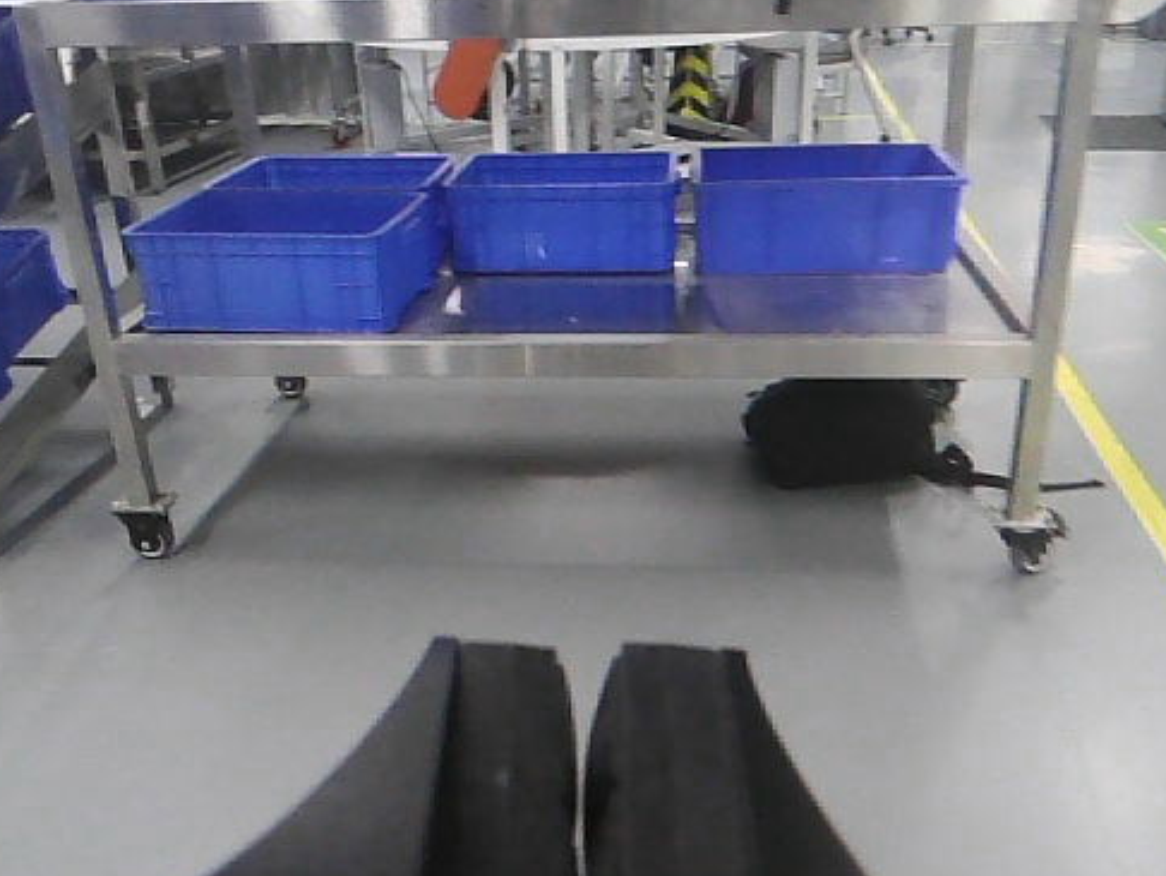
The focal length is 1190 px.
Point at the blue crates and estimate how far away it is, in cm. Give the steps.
Pixel: (279, 258)
Endpoints: (135, 258), (434, 264)
Size in pixels = sqrt((434 - 135)^2 + (264 - 258)^2) = 299 px
Real size ≈ 47.8 cm
Distance = focal length * real size / size in pixels = 1190 * 47.8 / 299 = 190.2 cm
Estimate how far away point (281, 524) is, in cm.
208.8
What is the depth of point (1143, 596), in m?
1.80
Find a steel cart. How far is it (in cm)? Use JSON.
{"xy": [533, 20], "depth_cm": 159.8}
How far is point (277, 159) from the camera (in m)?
2.31
